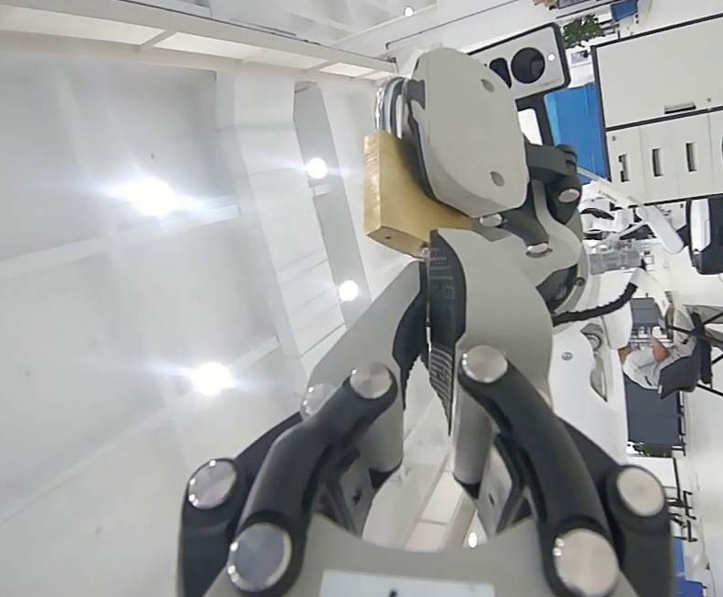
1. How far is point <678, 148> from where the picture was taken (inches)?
58.3 inches from the camera.
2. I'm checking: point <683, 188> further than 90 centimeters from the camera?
yes
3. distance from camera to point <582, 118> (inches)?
About 67.2 inches from the camera.
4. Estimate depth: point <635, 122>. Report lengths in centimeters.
Its depth is about 153.4 centimeters.
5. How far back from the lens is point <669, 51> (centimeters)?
About 143.6 centimeters.
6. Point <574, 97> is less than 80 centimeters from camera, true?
no
